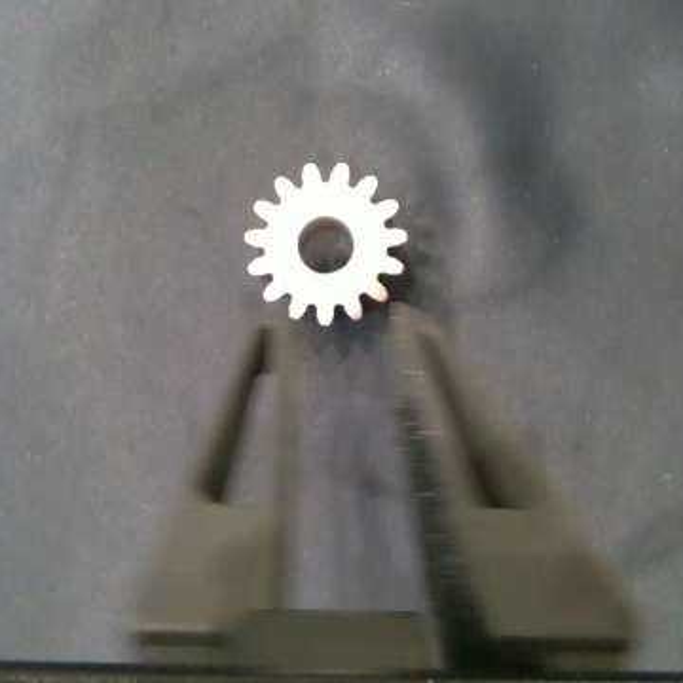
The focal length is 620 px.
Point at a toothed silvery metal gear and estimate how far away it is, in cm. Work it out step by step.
Position in the image: (323, 205)
Endpoints: (280, 198), (382, 300)
Apparent size = sqrt((382 - 280)^2 + (300 - 198)^2) = 144 px
Physical size ≈ 4.0 cm
Distance from the camera = focal length * physical size / apparent size = 620 * 4.0 / 144 = 17.2 cm
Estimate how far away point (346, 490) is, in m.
0.191
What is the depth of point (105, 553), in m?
0.198
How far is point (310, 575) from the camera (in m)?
0.194
